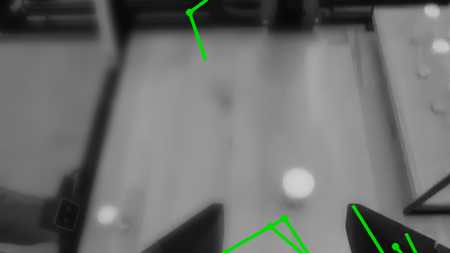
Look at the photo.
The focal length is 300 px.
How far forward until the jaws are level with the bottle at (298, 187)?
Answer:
Looks like 28.3 cm.
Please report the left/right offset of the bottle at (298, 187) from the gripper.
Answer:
Should be 4.8 cm right.
